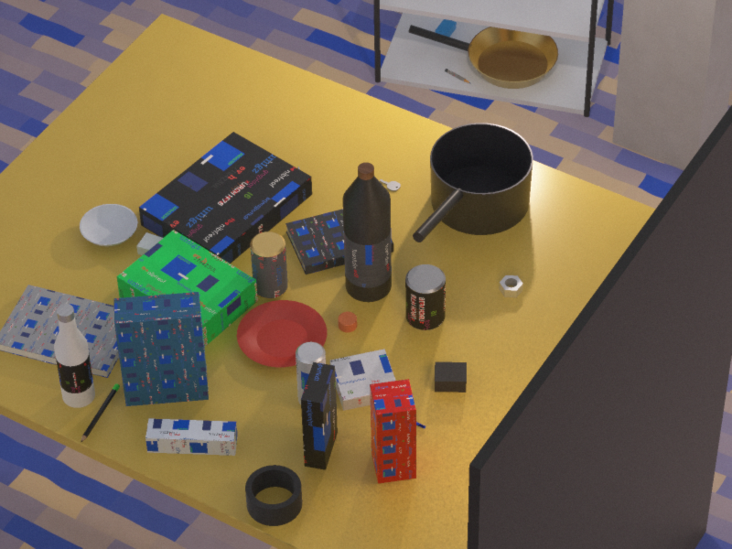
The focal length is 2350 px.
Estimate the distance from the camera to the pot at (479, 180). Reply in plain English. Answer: 4.68 m from the camera.
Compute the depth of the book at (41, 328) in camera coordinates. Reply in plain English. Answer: 4.41 m from the camera.
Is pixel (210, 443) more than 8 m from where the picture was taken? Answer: no
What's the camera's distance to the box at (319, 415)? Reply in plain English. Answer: 4.08 m or so.
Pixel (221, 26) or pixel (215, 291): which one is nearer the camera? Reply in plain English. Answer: The nearer one is pixel (215, 291).
